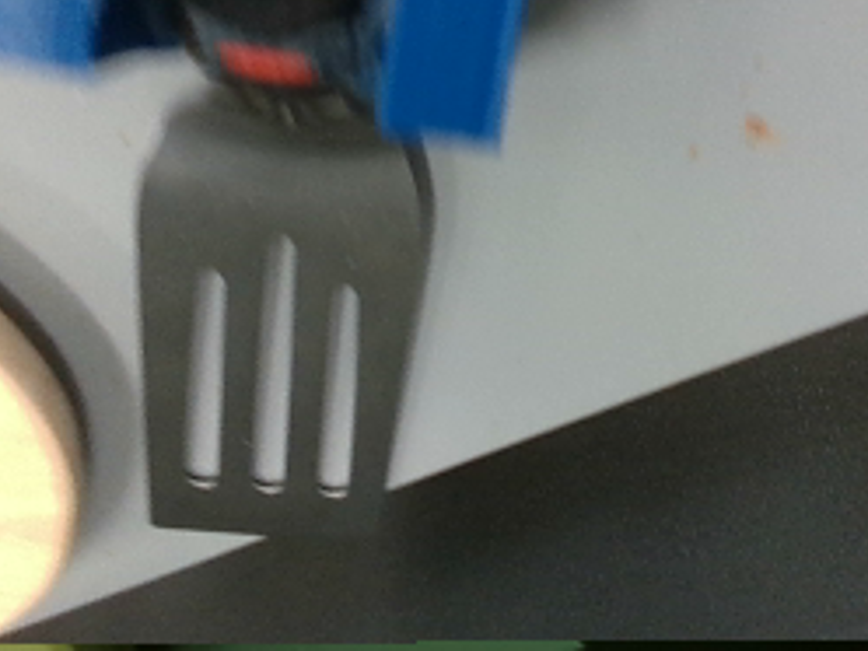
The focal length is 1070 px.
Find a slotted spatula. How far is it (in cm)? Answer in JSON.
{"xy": [285, 239], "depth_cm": 16.6}
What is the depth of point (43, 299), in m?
0.172
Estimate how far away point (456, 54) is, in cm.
10.0
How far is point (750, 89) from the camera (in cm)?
15.6
